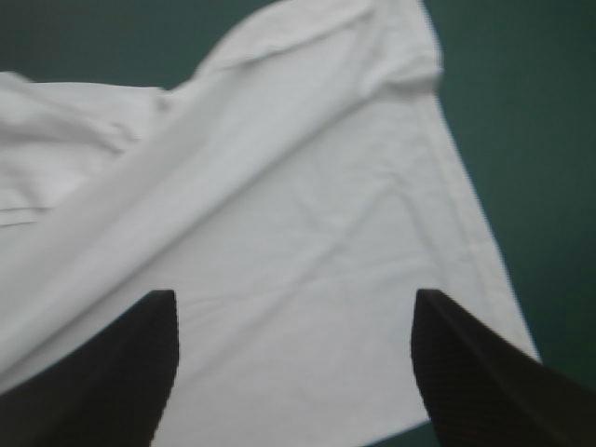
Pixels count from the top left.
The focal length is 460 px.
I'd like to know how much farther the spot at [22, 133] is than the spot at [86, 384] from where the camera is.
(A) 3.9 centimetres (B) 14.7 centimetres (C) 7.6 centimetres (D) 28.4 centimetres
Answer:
D
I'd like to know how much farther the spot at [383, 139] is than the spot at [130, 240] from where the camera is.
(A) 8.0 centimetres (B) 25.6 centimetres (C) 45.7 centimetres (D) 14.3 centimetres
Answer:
A
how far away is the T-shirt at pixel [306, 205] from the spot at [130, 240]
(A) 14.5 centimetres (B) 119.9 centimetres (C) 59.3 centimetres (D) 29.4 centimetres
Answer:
A
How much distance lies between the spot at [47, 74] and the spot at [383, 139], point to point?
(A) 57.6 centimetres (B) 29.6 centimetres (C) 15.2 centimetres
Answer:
B
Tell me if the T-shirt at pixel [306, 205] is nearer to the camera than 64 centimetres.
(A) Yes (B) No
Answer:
A
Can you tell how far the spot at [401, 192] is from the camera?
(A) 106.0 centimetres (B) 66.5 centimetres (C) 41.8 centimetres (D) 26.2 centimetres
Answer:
C
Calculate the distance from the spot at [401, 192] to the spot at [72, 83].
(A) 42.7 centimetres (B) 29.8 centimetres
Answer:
B
